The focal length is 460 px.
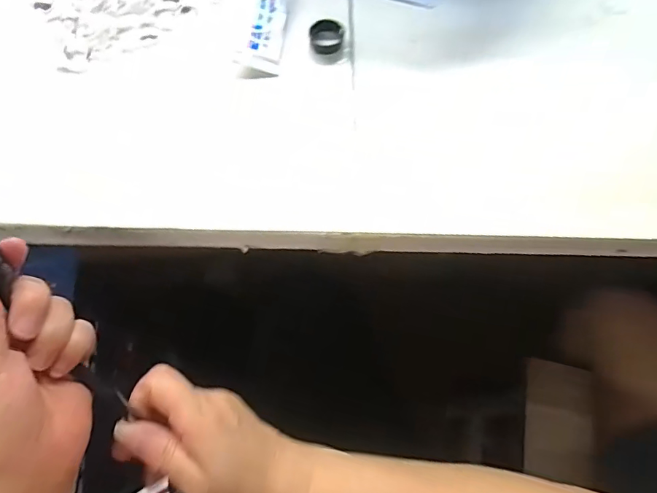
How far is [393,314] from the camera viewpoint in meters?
0.797

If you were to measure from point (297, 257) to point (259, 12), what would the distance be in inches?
19.41

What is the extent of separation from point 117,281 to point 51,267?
0.170 m

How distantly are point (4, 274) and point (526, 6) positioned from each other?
43.7 cm

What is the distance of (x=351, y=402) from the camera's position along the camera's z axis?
0.786 meters

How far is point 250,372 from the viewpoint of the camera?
0.783 m

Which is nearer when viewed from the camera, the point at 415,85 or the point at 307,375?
the point at 415,85

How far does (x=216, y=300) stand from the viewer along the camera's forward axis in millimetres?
778

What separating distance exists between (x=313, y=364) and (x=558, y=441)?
0.374m

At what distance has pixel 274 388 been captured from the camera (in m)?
0.787

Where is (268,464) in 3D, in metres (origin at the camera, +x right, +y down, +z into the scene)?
(-0.036, 0.125, 0.266)

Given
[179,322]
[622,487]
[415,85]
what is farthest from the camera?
[179,322]

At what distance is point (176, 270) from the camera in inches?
29.09

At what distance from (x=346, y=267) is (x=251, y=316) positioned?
18.6 centimetres

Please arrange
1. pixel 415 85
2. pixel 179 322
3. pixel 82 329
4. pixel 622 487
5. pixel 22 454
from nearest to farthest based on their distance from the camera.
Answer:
1. pixel 22 454
2. pixel 82 329
3. pixel 415 85
4. pixel 622 487
5. pixel 179 322

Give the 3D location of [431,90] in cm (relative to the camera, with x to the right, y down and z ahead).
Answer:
(8.3, -12.9, 38.6)

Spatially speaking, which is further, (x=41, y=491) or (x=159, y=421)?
(x=159, y=421)

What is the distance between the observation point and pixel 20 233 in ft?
0.959

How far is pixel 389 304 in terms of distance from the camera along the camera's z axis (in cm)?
79.9

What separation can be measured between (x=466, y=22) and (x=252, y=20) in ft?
0.586

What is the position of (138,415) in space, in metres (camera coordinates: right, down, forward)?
(-0.112, 0.099, 0.261)

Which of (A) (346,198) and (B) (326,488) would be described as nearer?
(B) (326,488)

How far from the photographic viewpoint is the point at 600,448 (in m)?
0.570
